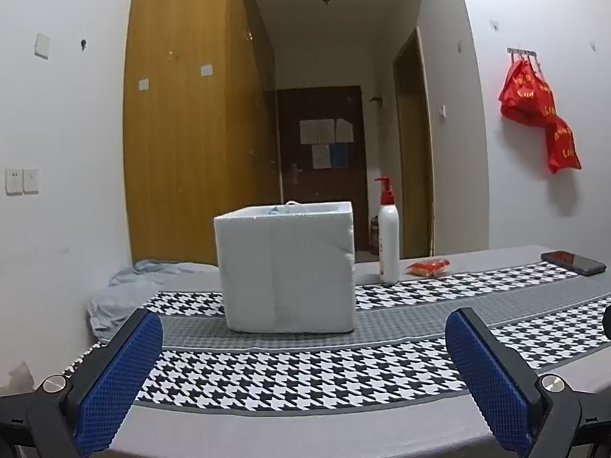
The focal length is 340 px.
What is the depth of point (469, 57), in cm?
149.8
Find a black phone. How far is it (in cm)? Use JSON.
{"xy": [561, 259], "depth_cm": 57.4}
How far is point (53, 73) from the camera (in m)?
1.007
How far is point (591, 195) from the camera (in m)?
1.441
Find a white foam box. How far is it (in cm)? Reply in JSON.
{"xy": [286, 259], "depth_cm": 42.3}
